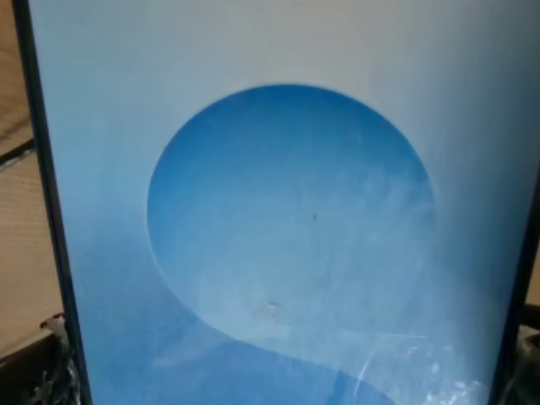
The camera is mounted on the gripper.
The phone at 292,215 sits 3 centimetres from the gripper's fingertips.
